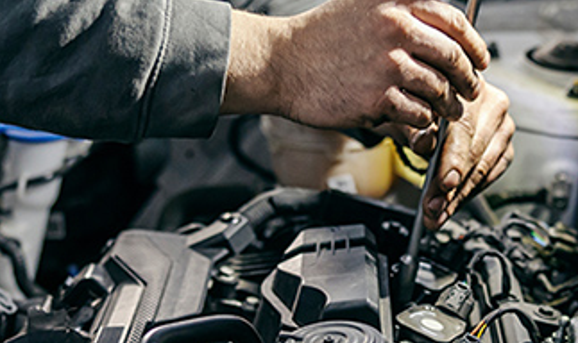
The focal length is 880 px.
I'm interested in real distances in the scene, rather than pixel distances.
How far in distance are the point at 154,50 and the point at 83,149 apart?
2.38 ft

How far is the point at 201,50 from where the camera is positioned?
822 millimetres

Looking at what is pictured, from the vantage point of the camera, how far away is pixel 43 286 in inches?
64.8

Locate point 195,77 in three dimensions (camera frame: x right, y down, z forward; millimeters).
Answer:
(-85, -87, 823)

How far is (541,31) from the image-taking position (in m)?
1.58

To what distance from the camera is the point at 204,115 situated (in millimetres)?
839

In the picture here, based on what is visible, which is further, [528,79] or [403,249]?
[528,79]

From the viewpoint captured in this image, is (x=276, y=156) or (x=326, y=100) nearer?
(x=326, y=100)

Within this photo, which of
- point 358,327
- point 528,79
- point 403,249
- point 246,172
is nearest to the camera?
point 358,327

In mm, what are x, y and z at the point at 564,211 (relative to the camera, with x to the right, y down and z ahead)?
(393, 59, 1232)

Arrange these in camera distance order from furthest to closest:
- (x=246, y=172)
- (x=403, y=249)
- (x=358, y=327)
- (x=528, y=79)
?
(x=246, y=172)
(x=528, y=79)
(x=403, y=249)
(x=358, y=327)

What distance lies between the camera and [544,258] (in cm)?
102

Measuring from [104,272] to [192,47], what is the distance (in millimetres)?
292

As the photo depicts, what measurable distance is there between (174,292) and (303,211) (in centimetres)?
21

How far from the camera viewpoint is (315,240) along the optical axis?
93 cm

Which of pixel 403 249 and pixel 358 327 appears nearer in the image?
pixel 358 327

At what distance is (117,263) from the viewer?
0.98 meters

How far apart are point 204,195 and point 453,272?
74cm

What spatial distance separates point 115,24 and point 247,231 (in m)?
0.34

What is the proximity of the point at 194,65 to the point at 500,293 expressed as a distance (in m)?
0.39

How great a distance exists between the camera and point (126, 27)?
80 centimetres

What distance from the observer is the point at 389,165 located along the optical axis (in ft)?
4.59

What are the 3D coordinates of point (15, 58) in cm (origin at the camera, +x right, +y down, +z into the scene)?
(-24, -10, 81)
